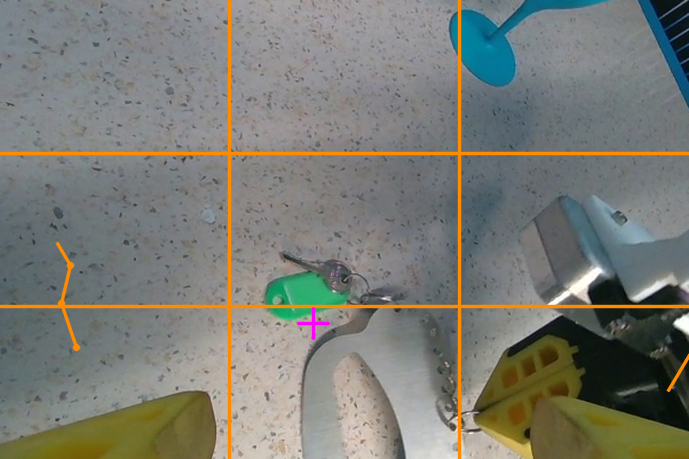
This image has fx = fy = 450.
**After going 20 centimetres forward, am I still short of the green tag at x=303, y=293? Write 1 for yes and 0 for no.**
0

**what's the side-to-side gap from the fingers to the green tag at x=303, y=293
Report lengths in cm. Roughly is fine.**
4 centimetres left, more or less.

